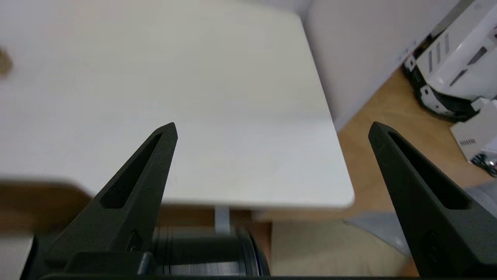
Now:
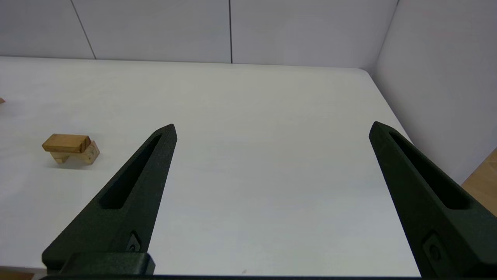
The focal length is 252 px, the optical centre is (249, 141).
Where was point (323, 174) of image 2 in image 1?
[245, 104]
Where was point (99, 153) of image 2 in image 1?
[14, 64]
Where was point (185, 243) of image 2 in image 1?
[121, 154]
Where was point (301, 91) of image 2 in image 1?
[237, 26]
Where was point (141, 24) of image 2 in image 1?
out of view
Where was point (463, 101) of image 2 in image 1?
[359, 56]
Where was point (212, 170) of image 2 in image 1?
[146, 94]
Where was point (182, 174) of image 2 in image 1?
[115, 94]
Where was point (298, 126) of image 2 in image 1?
[229, 60]
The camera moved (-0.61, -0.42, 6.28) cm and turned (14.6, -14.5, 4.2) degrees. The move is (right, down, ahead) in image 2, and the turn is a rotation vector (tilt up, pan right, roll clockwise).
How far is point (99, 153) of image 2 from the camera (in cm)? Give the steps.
Same point in image 1: (14, 64)
Lens distortion: small
Without the rotation = (14, 64) rotated by (-14.6, 14.5, -4.2) degrees = (115, 149)
Shift in x = 115 − 99 = 16 px
Pixels from centre = 115 − 249 = -134 px
Depth = (focal length × move right − pixels from centre × move ahead) ÷ shift = (252 × (-0.61) − (-134) × 6.28) ÷ 16 = (-153.72 − (-841.52)) ÷ 16 = 687.8 ÷ 16 = 43.0 cm
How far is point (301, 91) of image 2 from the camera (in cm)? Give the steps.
Same point in image 1: (237, 26)
Lens distortion: small
Without the rotation = (237, 26) rotated by (-14.6, 14.5, -4.2) degrees = (295, 95)
Shift in x = 295 − 301 = -6 px, too small to triangulate
Estimated depth ≈ 58.2 cm
